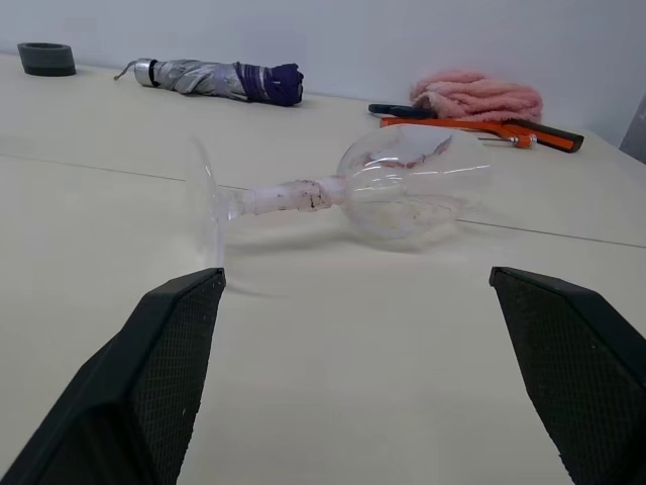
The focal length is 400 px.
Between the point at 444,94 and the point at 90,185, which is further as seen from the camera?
the point at 444,94

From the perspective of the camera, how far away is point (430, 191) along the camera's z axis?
0.237 m

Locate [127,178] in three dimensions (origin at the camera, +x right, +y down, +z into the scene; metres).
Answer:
(-0.145, -0.050, 0.302)

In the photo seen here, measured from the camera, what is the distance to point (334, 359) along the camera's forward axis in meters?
0.170

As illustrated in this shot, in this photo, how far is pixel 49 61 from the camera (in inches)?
21.67

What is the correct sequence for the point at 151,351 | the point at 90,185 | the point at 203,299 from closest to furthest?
the point at 151,351
the point at 203,299
the point at 90,185

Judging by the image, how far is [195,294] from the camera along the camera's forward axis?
8.2 centimetres

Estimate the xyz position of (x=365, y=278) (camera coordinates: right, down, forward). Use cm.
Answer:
(2.7, 2.0, 22.5)

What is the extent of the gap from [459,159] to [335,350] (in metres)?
0.145

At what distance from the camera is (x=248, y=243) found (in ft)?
0.799

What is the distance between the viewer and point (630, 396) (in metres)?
0.060

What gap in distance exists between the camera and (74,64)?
1.906 ft

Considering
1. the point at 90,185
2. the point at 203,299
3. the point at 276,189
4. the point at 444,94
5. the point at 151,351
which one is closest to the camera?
the point at 151,351

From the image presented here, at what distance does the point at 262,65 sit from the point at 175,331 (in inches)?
24.19

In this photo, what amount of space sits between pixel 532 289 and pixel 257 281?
15.1 centimetres

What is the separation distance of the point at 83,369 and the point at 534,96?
0.631 meters

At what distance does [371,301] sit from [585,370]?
0.467 ft

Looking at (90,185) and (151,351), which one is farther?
(90,185)

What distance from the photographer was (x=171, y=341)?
69 mm

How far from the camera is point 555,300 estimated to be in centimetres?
7.7

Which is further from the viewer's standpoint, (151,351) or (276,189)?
(276,189)

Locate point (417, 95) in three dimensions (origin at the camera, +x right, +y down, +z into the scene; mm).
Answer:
(146, -217, 581)

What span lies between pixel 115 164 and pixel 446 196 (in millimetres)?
258
